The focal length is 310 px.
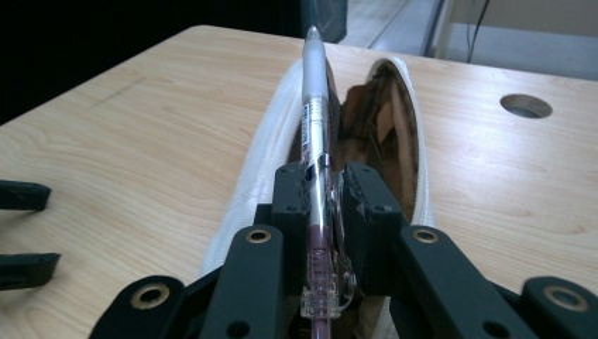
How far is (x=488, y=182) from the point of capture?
261mm

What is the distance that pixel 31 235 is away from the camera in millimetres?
250

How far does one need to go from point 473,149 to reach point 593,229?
10.5 cm

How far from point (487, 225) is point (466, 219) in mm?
15

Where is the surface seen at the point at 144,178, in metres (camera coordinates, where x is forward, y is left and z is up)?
(0.289, 0.145, -0.009)

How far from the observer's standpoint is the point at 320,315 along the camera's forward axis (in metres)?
0.077

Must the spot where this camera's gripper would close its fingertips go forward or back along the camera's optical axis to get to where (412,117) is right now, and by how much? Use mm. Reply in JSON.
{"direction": "forward", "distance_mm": 45}

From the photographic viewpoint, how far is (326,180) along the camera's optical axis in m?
0.095

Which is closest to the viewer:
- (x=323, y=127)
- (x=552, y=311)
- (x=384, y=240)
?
(x=552, y=311)

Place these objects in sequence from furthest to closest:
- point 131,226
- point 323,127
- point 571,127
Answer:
1. point 571,127
2. point 131,226
3. point 323,127

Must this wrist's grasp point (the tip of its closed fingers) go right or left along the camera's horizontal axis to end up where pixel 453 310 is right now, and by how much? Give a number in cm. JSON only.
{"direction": "right", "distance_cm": 1.7}

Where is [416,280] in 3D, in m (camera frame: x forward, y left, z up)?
(0.060, -0.023, -0.022)

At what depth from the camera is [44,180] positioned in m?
0.296

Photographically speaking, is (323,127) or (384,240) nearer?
(384,240)

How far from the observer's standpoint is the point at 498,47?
184.6cm

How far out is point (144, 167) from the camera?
0.984ft

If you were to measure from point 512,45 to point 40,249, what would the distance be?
2343 mm

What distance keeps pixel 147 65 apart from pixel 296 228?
0.489 metres

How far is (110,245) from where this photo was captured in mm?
237

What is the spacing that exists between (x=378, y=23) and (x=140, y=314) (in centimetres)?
250.5

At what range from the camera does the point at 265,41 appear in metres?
0.506

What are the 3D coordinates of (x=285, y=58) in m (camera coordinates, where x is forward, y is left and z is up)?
(0.458, 0.019, 0.165)

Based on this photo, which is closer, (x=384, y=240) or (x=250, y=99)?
(x=384, y=240)

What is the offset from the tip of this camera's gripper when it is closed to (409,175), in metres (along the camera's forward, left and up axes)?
(0.028, -0.042, 0.003)

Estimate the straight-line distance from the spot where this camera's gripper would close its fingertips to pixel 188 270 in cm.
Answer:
15.2

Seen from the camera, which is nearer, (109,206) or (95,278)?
(95,278)

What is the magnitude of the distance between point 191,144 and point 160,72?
19.5cm
